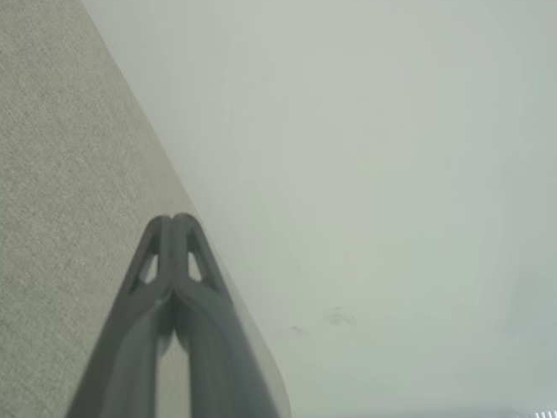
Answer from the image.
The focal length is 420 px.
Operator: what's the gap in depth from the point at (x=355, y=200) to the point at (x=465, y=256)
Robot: The point at (x=465, y=256) is farther by 11.8 cm.
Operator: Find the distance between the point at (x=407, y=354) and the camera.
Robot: I'd say 106.1 cm.
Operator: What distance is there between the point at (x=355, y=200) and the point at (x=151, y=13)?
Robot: Looks like 44.7 cm.
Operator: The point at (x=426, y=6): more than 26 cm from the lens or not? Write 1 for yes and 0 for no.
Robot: 1
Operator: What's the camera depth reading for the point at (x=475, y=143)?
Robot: Looks like 71.1 cm.
